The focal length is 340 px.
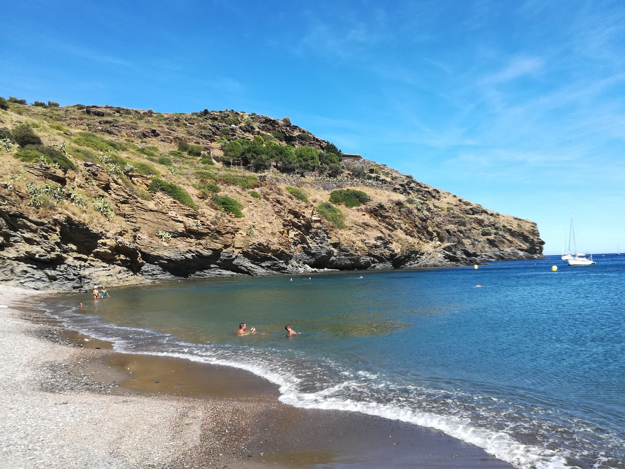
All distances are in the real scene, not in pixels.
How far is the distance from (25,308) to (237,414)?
18.2 metres

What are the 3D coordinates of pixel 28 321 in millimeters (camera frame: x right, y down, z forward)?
(-12684, 3879, 15273)

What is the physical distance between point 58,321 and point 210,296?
11043 millimetres

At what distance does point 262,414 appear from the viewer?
710 centimetres

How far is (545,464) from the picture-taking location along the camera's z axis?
5465mm

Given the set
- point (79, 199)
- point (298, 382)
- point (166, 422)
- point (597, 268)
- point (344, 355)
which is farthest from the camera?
point (597, 268)

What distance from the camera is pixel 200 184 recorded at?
46219mm

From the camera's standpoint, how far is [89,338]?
1369 cm

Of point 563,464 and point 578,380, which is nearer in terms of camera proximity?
point 563,464

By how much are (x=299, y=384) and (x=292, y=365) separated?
173cm

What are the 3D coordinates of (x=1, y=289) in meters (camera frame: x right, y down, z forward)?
(-19.95, 3.49, 21.94)

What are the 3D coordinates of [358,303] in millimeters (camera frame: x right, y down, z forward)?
(3158, 4677, 23344)

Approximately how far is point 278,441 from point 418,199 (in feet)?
244

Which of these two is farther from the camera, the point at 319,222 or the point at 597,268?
the point at 597,268

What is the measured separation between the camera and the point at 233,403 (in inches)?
301

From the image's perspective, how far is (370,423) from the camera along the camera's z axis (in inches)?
268

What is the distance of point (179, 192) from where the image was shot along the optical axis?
133 feet

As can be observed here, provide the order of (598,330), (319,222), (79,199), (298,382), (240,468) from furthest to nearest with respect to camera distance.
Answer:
(319,222) → (79,199) → (598,330) → (298,382) → (240,468)

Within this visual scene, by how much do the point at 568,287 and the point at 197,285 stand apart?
36033 mm

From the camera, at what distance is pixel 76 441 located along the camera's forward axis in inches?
212

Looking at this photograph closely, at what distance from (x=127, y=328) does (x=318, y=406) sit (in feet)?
39.4

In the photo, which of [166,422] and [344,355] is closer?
[166,422]

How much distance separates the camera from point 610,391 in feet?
27.6
